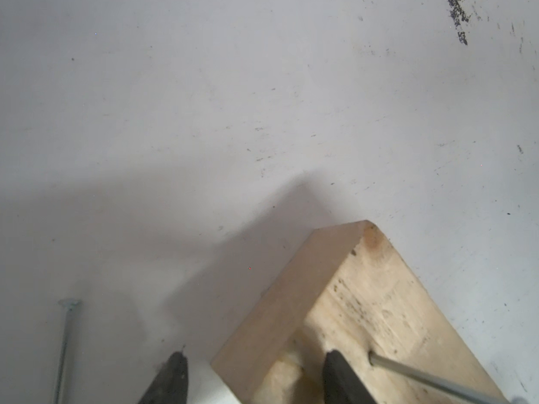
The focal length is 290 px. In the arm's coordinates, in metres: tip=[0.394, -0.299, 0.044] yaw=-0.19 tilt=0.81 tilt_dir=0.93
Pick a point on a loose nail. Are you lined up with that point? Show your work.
Loose nail: at (61, 373)
Spot straight below the gripper: (252, 365)
Error right in the picture: about -0.058 m
Error up in the picture: about -0.003 m
Picture right, in the arm's axes = (cos(yaw), sin(yaw)) = (cos(-0.19), sin(-0.19)) = (0.982, -0.189)
Picture up, in the arm's axes = (-sin(yaw), cos(yaw)) = (0.189, 0.982)
Move = error right * picture right + error up * picture up = -0.058 * (0.982, -0.189) + (-0.003) * (0.189, 0.982) = (-0.058, 0.008) m
Goal = tip + move = (0.394, -0.299) + (-0.058, 0.008) = (0.336, -0.291) m
Distance to move = sqrt((-0.058)^2 + 0.008^2) = 0.059 m
Lined up (within 0.02 m)? 0.059 >= 0.02, so no
